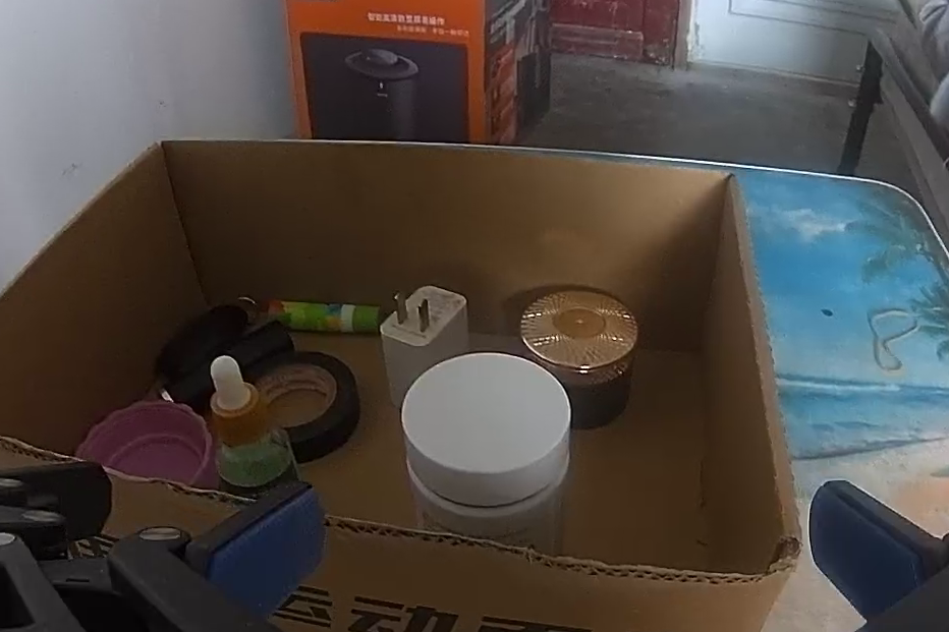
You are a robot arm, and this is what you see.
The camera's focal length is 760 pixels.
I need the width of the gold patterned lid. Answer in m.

0.053

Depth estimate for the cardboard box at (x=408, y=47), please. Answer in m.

1.291

